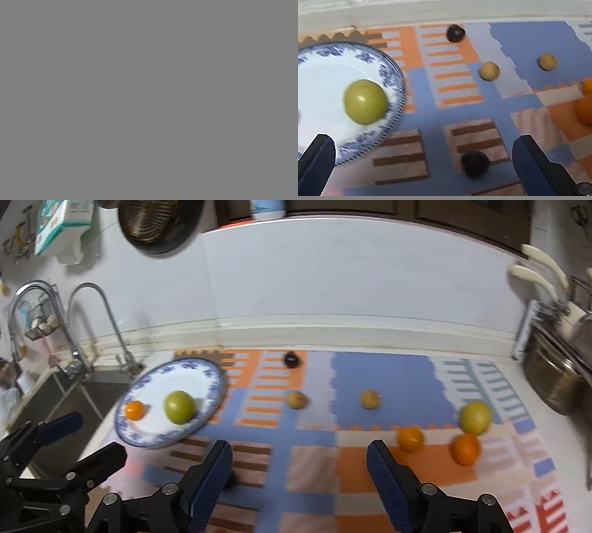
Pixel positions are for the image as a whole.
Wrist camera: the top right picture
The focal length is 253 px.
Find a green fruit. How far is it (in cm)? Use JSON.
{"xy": [365, 102], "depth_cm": 24.9}
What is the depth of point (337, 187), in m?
0.214
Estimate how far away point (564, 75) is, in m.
0.344
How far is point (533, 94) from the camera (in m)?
0.313
